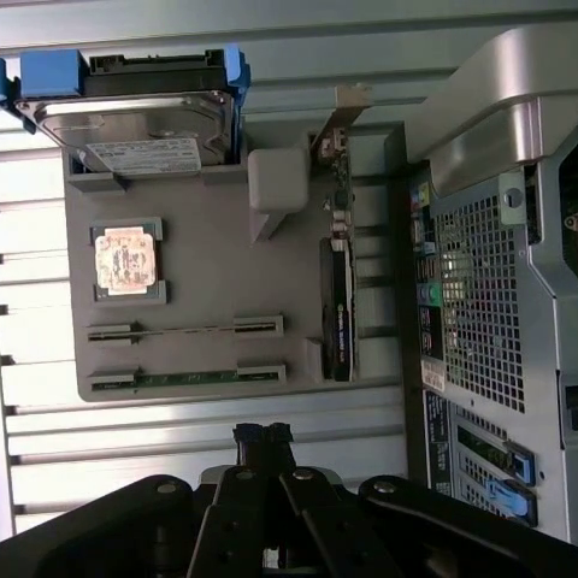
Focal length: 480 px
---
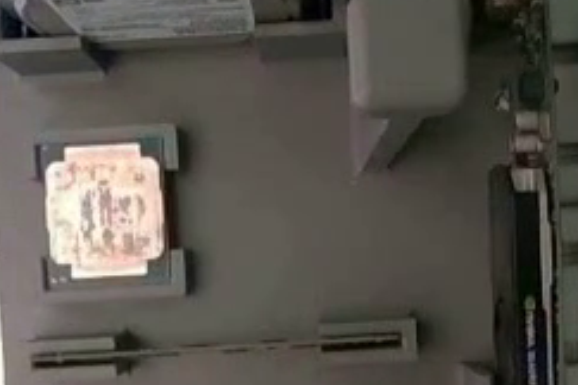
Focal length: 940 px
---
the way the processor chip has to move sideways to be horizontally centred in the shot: right.
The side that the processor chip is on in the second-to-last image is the left.
